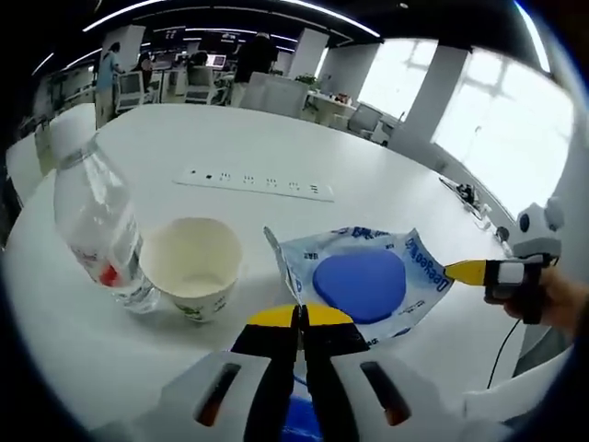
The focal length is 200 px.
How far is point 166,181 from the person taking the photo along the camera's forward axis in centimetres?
26.2

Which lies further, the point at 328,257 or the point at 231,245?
the point at 328,257

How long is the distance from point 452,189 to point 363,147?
0.729 metres

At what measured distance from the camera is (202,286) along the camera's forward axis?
101 millimetres

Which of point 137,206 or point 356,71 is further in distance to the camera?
point 356,71

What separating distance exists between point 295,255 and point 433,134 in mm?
2768

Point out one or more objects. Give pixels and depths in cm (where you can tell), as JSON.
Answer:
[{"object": "paper cup", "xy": [191, 273]}, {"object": "table", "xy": [368, 203], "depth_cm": 40.4}, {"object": "blue-and-white packet", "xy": [361, 281], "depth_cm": 16.3}, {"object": "white power strip", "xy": [253, 182], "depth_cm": 33.0}, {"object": "clear water bottle", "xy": [95, 228]}]

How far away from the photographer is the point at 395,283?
6.78 inches

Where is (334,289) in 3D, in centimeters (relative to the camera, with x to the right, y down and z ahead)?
(2.8, 5.8, 15.2)

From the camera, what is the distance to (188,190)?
10.45 inches

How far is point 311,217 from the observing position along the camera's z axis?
30.6cm

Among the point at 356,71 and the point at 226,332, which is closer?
the point at 226,332

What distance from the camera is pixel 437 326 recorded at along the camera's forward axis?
20.8cm

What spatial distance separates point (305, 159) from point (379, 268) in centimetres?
35.3

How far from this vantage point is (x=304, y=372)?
0.137 metres

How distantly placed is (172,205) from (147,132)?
35.2cm

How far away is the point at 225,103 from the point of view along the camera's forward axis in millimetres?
2246

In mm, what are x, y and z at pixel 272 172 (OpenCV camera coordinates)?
(-55, -91, 374)
